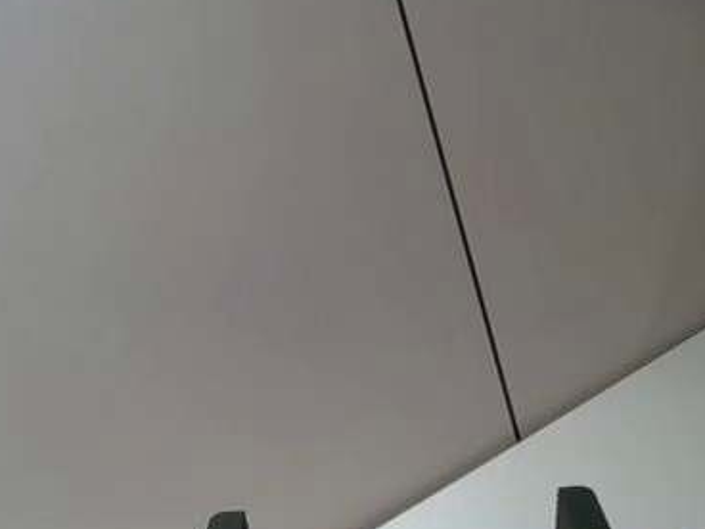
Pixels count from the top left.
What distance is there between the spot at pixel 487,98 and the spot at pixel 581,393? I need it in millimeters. approx. 263 mm
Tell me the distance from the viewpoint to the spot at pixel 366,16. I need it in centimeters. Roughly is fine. approx. 50 cm
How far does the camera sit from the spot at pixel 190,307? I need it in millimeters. approx. 477 mm
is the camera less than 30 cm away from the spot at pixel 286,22 no
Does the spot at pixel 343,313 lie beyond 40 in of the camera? no
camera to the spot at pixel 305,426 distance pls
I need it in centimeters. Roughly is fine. approx. 52 cm
